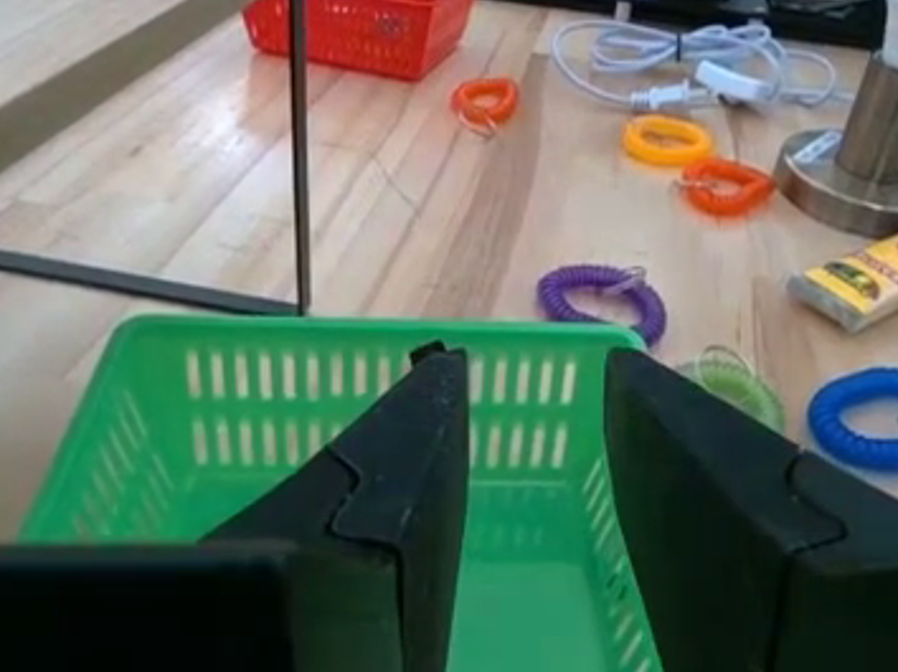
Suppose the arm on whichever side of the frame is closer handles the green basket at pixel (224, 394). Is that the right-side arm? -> No.
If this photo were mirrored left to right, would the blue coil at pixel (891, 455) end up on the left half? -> Yes.
